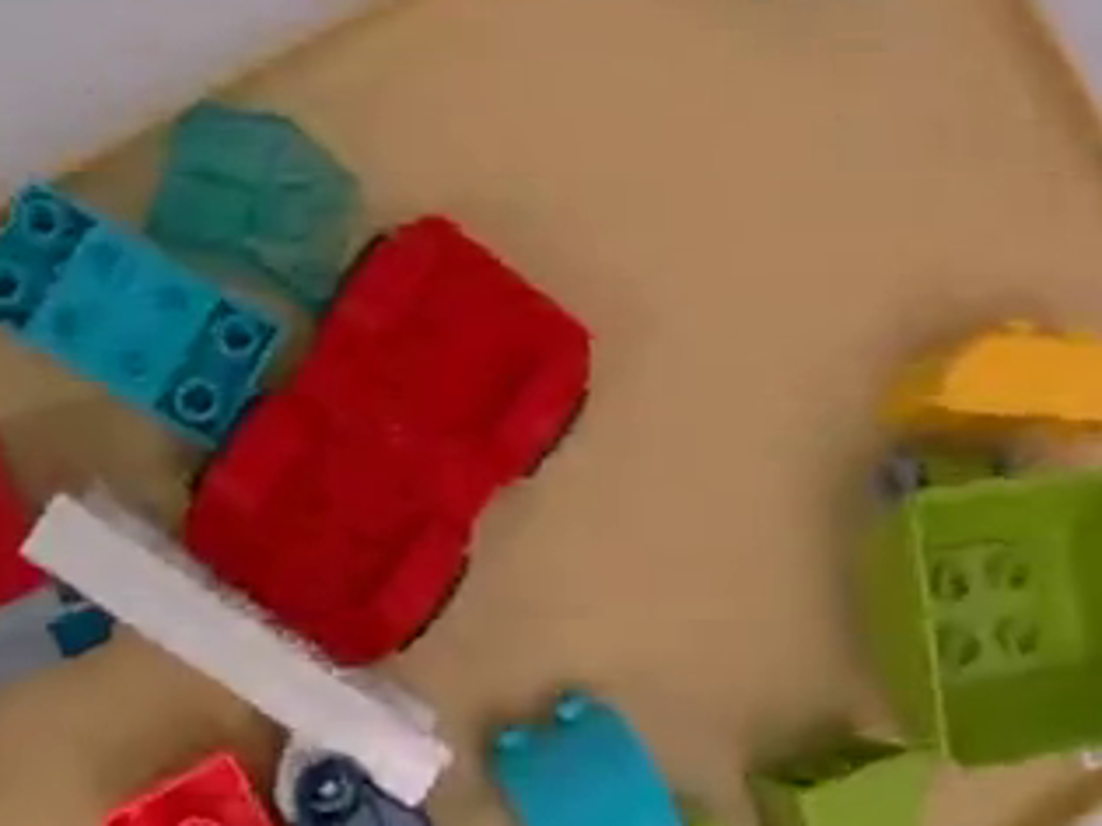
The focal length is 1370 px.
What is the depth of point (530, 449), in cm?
31.0
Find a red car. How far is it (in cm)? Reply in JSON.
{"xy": [386, 435], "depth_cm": 30.6}
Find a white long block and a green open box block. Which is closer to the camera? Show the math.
White long block: pixel (229, 638), depth ≈ 28.4 cm
Green open box block: pixel (1033, 614), depth ≈ 33.3 cm
Comparison: 28.4 < 33.3
Closer to the camera: white long block
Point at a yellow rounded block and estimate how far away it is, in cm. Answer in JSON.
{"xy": [1033, 383], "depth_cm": 33.3}
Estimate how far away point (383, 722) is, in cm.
28.8
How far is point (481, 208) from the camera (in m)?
0.34
